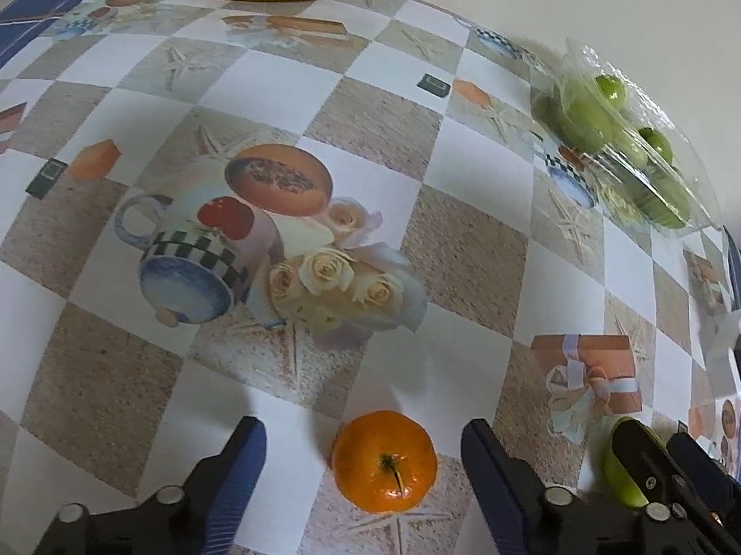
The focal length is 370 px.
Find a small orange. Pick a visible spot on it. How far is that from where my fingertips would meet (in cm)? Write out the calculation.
Where the fingertips would meet: at (360, 421), depth ~ 13.1 cm
Small orange: at (382, 458), depth ~ 11.2 cm
Ahead = object depth - fingertip depth = 11.2 - 13.1 = -1.9 cm
Right of the fingertips ~ 0.7 cm
Down from the fingertips ~ 0.8 cm
Distance = sqrt(ahead**2 + right**2 + down**2) = sqrt((-1.9)**2 + 0.7**2 + 0.8**2) = 2.2 cm
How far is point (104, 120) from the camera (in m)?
0.145
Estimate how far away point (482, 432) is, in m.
0.100
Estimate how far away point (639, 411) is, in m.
0.179
